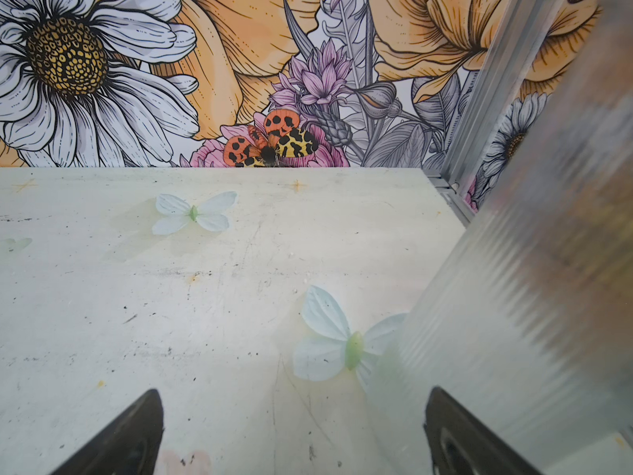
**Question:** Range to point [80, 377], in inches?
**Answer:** 6.8 inches

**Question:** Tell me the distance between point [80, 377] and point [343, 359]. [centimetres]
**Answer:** 19.4 centimetres

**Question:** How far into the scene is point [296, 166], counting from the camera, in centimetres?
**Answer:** 46.0 centimetres

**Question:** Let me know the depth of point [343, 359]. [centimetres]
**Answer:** 20.5 centimetres

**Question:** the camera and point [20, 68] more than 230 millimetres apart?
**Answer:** yes

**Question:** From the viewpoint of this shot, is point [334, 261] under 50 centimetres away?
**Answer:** yes

